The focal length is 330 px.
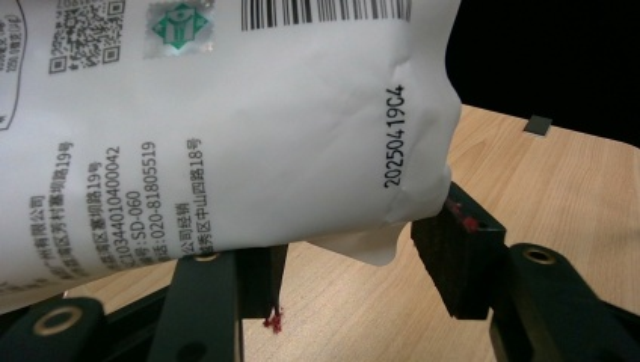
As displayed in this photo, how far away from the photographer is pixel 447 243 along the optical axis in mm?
77

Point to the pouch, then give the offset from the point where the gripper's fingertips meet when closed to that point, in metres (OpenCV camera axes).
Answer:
(228, 136), offset (-0.025, -0.015, -0.059)

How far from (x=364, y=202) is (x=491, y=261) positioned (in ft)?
0.108

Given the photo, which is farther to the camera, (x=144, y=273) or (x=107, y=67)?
(x=144, y=273)

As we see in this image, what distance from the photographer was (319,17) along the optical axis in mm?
56

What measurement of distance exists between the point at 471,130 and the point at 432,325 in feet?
0.801

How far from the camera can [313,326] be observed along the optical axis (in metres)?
0.171

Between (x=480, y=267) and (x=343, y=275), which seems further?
(x=343, y=275)

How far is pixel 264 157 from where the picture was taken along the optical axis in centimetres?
5.6

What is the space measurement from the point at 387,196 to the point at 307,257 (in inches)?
6.13

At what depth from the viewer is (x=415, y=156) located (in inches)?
2.42

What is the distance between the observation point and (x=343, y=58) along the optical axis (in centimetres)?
5.5

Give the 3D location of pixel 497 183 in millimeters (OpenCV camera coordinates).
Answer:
(148, 1, 273)

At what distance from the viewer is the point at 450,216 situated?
0.075 metres

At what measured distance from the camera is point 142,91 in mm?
55

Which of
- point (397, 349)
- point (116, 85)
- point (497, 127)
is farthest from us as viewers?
point (497, 127)

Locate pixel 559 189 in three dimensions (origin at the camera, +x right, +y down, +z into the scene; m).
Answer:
(0.195, 0.006, 0.266)

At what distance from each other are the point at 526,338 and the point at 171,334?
0.062m
